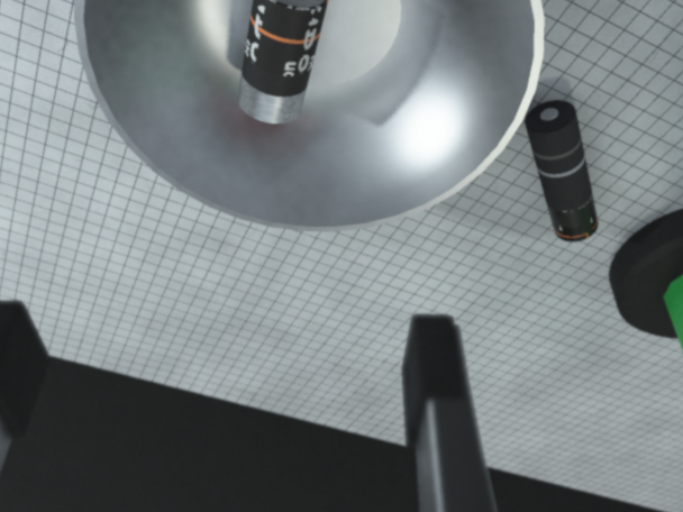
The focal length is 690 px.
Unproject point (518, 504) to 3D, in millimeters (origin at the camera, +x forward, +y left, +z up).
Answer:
(813, -209, -293)

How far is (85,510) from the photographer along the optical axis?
0.60 m

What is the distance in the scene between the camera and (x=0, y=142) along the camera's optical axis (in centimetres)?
32.0

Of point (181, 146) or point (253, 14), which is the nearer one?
point (253, 14)

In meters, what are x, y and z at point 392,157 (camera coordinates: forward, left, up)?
(0.291, -0.022, 0.042)

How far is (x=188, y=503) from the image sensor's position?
64.6 cm

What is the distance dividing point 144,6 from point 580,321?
0.30 meters

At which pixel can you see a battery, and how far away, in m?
(281, 51), 0.246 m

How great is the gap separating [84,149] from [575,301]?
27.4cm

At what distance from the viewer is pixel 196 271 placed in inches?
15.13

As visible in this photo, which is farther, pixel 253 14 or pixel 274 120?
pixel 274 120

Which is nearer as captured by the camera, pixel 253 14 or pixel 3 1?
pixel 253 14

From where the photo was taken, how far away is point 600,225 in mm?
349

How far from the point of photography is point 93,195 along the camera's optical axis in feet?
1.13

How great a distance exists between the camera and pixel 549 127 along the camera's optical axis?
28.3 centimetres

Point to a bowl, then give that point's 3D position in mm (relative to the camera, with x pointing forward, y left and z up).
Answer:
(366,107), at (292, -11, 63)

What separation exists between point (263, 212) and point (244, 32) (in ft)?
0.24

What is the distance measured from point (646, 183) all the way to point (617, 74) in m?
0.07

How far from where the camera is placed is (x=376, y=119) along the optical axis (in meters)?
0.29
